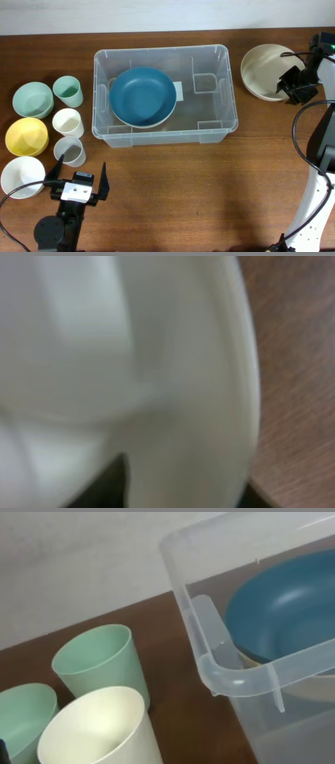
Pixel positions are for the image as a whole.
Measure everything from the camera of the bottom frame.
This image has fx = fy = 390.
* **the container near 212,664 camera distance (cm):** 19.2
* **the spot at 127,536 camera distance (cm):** 58.8
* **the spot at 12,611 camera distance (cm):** 63.1
